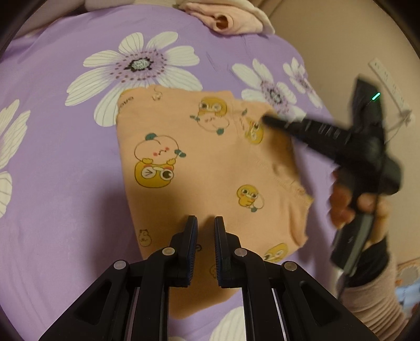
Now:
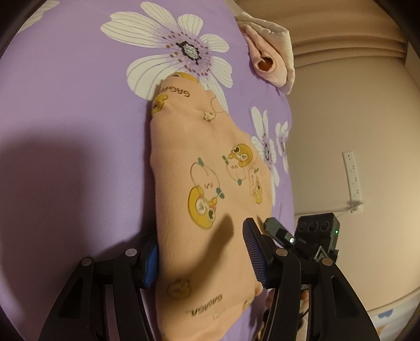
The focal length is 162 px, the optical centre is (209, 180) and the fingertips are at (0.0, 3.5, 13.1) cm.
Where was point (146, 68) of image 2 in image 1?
[106, 105]
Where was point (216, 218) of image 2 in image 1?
[176, 175]
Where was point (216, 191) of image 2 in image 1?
[174, 152]
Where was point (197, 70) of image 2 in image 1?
[151, 73]
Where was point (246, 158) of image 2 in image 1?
[220, 107]
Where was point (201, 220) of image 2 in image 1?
[151, 183]
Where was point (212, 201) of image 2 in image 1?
[168, 163]
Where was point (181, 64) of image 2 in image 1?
[134, 80]
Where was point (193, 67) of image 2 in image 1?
[146, 74]
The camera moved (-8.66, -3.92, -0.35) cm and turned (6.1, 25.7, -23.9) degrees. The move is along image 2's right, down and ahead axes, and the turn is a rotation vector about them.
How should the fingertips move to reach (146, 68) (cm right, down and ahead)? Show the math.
Match in image 1: (106, 105)
Lens distortion: too large to triangulate
Depth by eye ≈ 11.4 cm
Right of the camera ≈ -5.7 cm
Down from the camera ≈ -10.2 cm
Offset = (right, down, depth) - fingertips = (-5.7, -10.2, 11.4) - (0.0, 3.5, 13.1) = (-5.7, -13.7, -1.7) cm
Would the fingertips close on that exact spot? no
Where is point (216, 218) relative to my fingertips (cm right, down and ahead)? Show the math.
Match in image 1: (176, 175)
Lens distortion: small
Without the rotation = (176, 175) rotated by (-6.1, -25.7, 23.9) degrees = (91, 160)
Parallax in x = 91 - 216 = -125 px
Pixels from centre = 91 - 209 = -118 px
Depth = (focal length * move right - pixels from centre * move ahead) / parallax = (162 * (-8.66) - (-118) * (-0.35)) / (-125) = (-1402.92 - 41.3) / (-125) = -1444.22 / (-125) = 11.6 cm
Right of the camera = (x - centre x) * depth / focal length = (216 - 209) * 11.6 / 162 = 0.5 cm
Down from the camera = (y - centre y) * depth / focal length = (218 - 180) * 11.6 / 162 = 2.7 cm
Offset = (right, down, depth) - fingertips = (0.5, 2.7, 11.6) - (0.0, 3.5, 13.1) = (0.5, -0.8, -1.5) cm
Would the fingertips close on that exact spot? maybe
